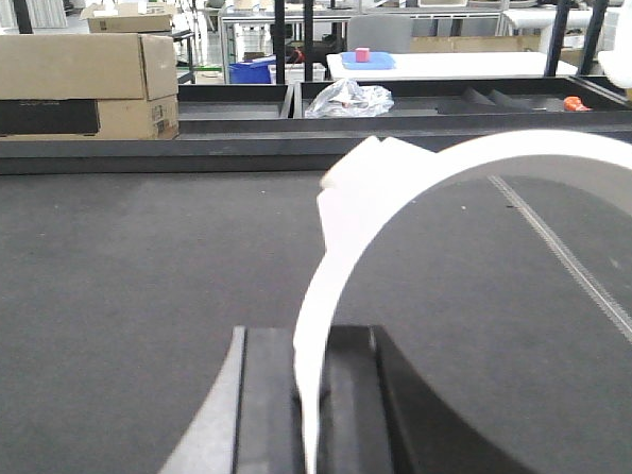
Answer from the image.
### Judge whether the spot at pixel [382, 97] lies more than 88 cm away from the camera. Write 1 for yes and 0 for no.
1

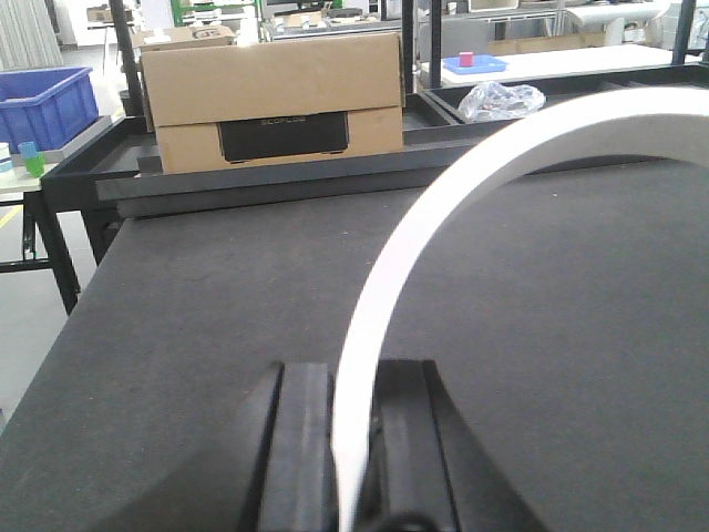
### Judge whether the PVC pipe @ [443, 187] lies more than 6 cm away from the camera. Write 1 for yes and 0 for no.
1

